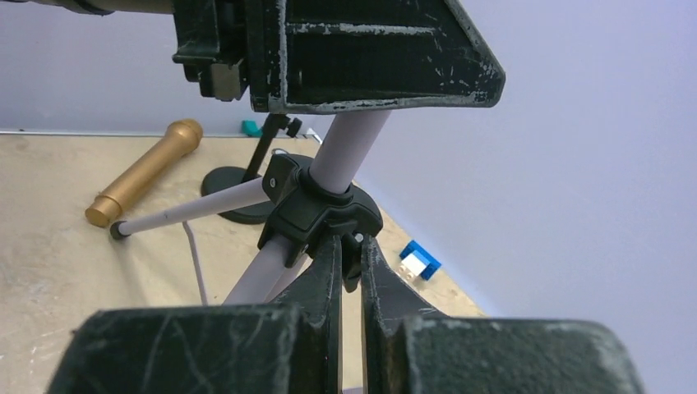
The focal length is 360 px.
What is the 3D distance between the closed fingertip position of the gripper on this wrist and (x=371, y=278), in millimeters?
52

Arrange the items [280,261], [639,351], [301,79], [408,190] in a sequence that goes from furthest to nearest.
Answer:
[408,190] > [639,351] > [280,261] > [301,79]

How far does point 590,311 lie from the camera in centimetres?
53.0

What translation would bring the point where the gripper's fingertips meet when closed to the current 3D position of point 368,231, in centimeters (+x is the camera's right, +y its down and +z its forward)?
(0.8, -1.3, 1.7)

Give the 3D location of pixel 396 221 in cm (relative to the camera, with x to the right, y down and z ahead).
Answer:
(8.4, 3.9, 72.2)

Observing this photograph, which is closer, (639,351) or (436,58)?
(436,58)

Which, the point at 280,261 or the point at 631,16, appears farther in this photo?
the point at 631,16

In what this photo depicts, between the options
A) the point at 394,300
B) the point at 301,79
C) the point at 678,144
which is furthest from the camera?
the point at 678,144

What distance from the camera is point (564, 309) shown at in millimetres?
552

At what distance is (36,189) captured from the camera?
1.259 feet

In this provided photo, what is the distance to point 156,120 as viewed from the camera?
0.590 m

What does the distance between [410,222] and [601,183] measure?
32.2 cm

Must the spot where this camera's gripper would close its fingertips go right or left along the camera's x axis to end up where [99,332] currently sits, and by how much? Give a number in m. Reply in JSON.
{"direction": "left", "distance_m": 0.021}

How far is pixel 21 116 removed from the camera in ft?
1.515

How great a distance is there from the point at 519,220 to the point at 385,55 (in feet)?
1.770

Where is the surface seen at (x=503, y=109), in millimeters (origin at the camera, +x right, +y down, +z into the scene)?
(241, -150, 577)

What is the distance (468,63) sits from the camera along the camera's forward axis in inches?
4.69

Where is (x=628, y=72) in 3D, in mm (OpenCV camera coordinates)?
(368, -174, 474)

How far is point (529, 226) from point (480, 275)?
0.122 meters

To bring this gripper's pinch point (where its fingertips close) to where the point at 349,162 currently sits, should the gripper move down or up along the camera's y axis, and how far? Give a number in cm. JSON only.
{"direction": "up", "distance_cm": 4.2}

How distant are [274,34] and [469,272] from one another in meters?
0.616

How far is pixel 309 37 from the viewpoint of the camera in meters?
0.100

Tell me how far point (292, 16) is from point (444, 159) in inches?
22.95

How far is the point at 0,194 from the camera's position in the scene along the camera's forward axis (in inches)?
14.20

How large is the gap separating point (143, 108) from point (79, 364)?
0.639 meters

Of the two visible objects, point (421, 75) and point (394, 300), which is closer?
point (394, 300)

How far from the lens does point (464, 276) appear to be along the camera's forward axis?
0.642 meters
